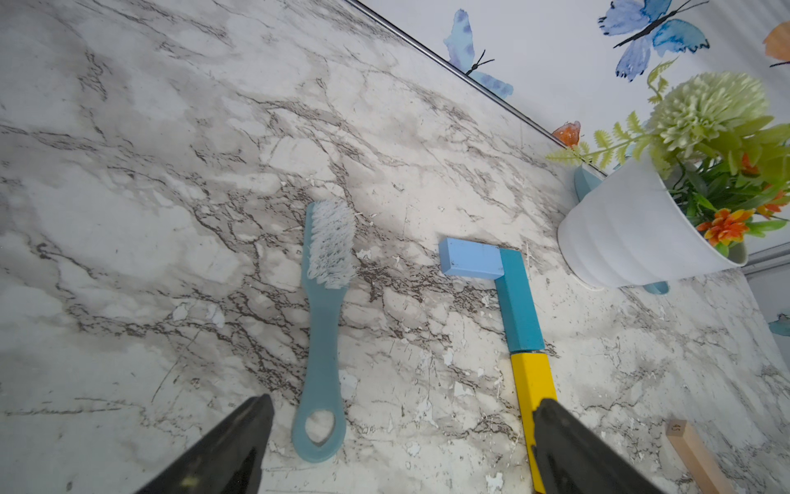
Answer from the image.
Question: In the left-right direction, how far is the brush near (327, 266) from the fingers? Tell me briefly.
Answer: About 50 mm left.

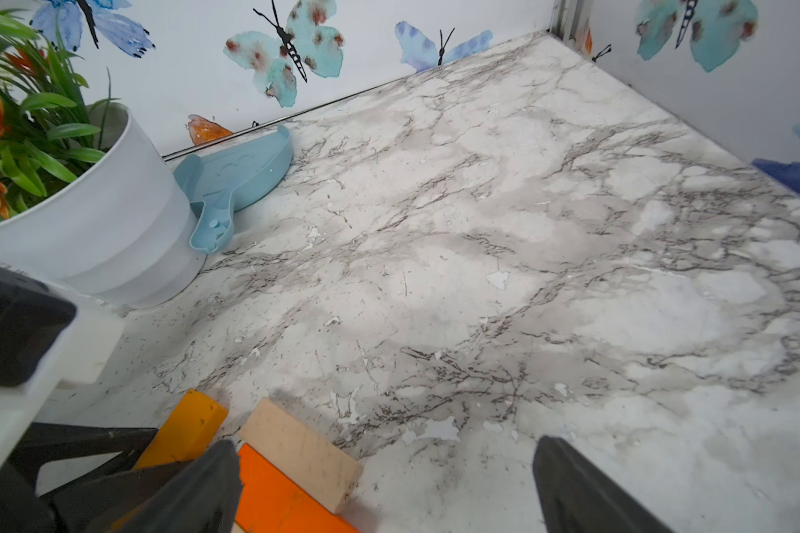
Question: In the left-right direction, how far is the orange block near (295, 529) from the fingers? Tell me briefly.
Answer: About 45 mm left.

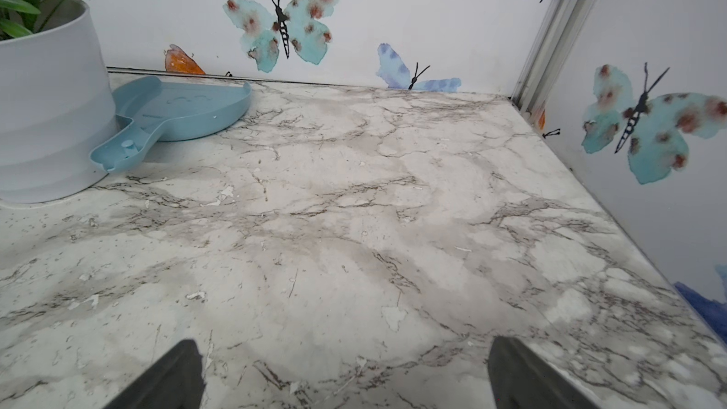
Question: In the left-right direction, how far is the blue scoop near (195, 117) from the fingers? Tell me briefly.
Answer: About 144 mm left.

